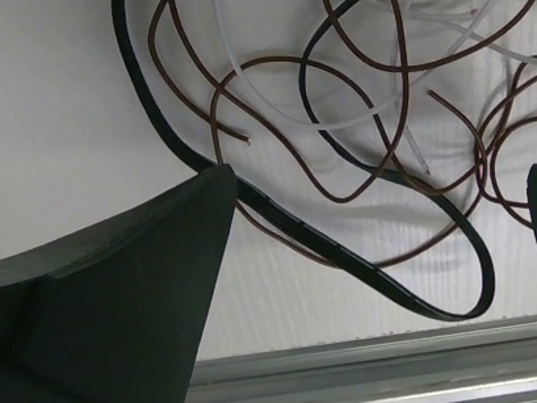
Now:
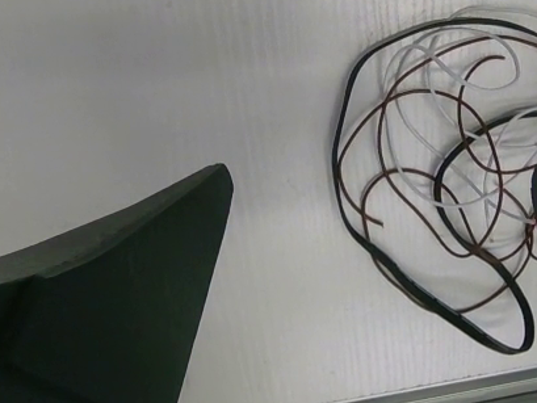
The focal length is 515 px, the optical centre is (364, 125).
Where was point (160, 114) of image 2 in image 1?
out of view
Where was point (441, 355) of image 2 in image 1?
[358, 319]
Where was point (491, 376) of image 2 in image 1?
[437, 342]
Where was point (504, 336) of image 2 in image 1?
[447, 296]
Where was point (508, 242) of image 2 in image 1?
[446, 164]
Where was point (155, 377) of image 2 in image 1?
on the gripper
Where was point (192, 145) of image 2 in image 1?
out of view
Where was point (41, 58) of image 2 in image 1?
out of view
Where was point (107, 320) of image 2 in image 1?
on the gripper
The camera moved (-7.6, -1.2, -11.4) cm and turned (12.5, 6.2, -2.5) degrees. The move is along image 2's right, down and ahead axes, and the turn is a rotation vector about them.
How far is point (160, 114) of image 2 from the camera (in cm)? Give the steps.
Match in image 1: out of view, so can't triangulate
Estimated depth ≈ 24.7 cm
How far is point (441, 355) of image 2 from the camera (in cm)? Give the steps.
Match in image 1: (358, 319)
Lens distortion: small
Corrected for the turn = (358, 319) rotated by (-12.5, -6.2, 2.5) degrees = (285, 462)
Parallax in x = 285 − 441 = -156 px
Pixels from centre = 285 − 364 = -79 px
Depth = (focal length × move right − pixels from centre × move ahead) ÷ parallax = (515 × (-7.6) − (-79) × (-11.4)) ÷ (-156) = (-3914 − 900.6) ÷ (-156) = -4814.6 ÷ (-156) = 30.9 cm
